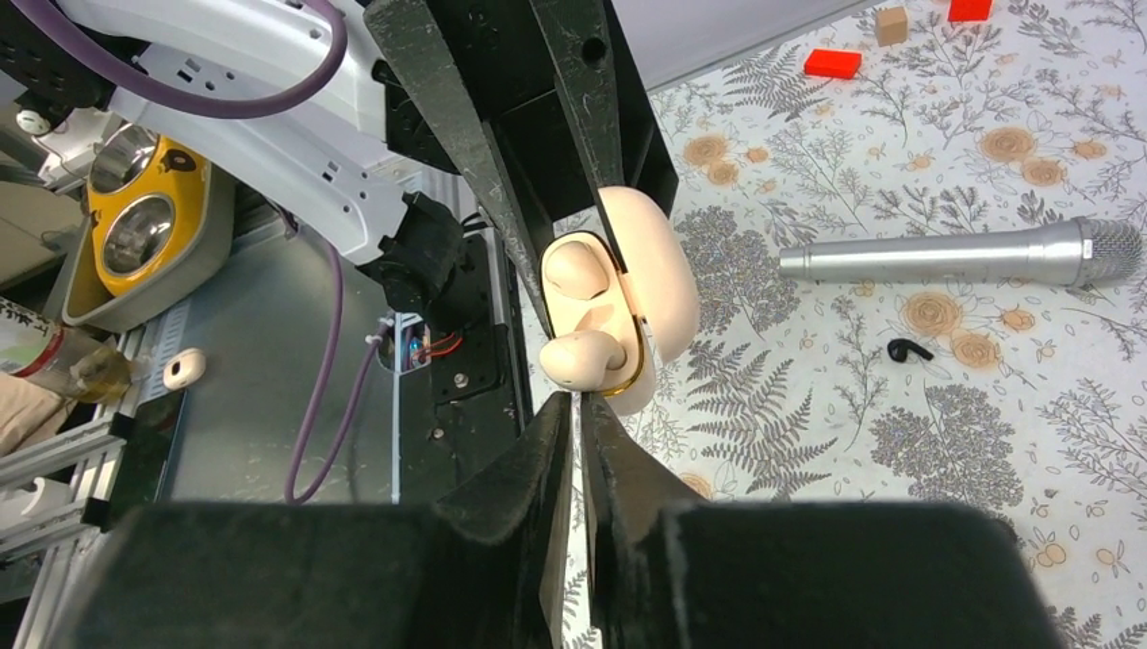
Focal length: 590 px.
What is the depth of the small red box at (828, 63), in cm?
59.0
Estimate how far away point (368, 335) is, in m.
0.639
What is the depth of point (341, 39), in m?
0.295
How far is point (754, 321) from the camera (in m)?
0.499
